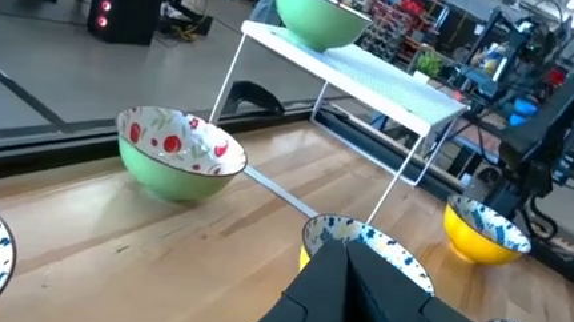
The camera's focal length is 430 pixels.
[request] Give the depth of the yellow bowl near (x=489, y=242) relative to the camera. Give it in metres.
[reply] 0.521 metres.
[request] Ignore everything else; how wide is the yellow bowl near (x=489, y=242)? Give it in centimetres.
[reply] 9.7 centimetres.
